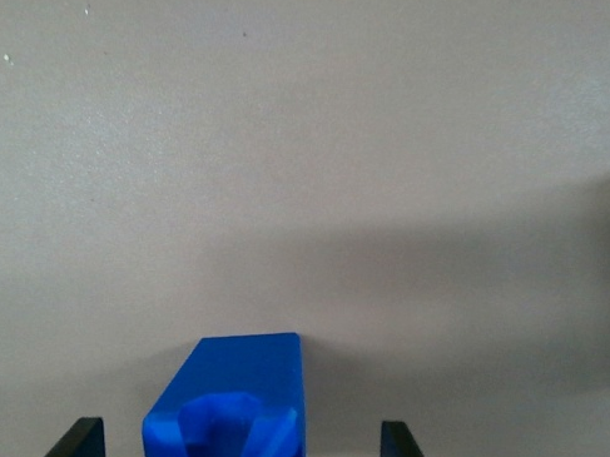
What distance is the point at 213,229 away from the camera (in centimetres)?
21.1

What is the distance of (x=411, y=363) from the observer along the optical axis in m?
0.213

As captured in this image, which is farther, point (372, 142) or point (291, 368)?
point (372, 142)

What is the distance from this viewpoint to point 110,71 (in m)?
0.208

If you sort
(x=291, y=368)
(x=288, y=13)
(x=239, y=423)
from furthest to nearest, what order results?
(x=288, y=13) > (x=291, y=368) > (x=239, y=423)

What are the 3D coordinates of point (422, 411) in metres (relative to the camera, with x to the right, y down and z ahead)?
(0.053, 0.082, 0.215)

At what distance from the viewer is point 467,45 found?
0.207 m

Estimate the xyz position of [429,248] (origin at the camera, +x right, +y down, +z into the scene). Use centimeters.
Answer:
(5.3, 0.9, 21.1)

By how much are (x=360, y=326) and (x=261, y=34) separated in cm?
13.2

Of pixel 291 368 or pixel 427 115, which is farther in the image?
pixel 427 115

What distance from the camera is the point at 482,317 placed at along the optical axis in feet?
0.697

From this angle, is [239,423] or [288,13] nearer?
[239,423]

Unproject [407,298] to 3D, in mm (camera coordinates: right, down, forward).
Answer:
(45, 31, 212)

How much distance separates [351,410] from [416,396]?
1.17 inches

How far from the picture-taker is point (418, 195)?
21.0 cm

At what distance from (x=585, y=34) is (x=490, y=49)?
0.126ft

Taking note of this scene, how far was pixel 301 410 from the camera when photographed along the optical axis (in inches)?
5.59

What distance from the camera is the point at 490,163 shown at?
0.209m

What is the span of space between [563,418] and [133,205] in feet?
0.699

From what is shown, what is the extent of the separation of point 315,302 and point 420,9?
13.1cm

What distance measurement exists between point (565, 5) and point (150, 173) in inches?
7.33

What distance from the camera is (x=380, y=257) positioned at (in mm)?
211

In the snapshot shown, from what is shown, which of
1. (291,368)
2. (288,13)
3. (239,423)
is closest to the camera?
(239,423)
